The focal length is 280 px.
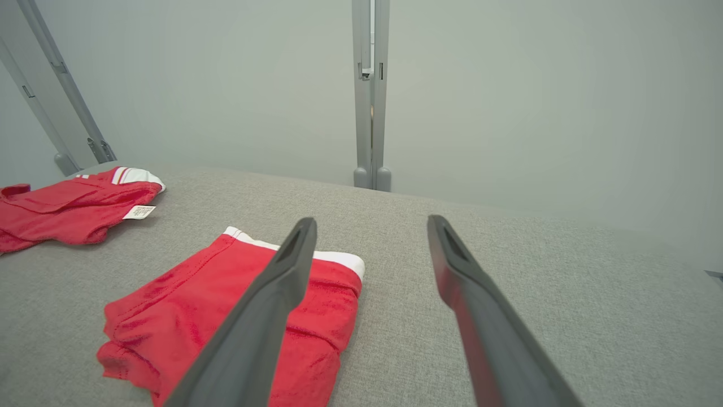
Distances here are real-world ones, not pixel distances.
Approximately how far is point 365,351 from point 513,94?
58.7cm

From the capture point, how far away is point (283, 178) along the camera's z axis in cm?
49.8

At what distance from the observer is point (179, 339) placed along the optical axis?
18.7 cm

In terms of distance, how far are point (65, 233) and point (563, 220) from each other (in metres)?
0.666

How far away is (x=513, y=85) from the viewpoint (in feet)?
1.859

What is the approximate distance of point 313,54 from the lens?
2.091 feet

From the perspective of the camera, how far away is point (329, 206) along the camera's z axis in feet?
1.336

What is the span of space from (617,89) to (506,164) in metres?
0.245

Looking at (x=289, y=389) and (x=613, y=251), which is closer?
(x=289, y=389)

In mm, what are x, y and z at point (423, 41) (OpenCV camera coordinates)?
(132, -333, 569)

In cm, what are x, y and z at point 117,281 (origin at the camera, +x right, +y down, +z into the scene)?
(-26.2, 8.6, 29.1)

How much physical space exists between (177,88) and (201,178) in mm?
484

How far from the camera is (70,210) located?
0.356m

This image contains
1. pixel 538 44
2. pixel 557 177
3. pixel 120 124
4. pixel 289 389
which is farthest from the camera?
pixel 120 124

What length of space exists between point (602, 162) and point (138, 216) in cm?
87.1

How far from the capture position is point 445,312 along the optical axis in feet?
0.857

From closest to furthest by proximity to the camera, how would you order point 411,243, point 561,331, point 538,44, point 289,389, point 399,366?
point 289,389, point 399,366, point 561,331, point 411,243, point 538,44

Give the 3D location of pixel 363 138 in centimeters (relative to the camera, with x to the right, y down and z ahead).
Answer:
(1.0, -16.7, 72.5)

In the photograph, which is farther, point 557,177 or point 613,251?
point 557,177

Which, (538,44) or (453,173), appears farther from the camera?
(453,173)

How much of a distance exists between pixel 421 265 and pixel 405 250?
0.028 meters

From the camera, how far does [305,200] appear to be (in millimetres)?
421

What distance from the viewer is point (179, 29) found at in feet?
2.255
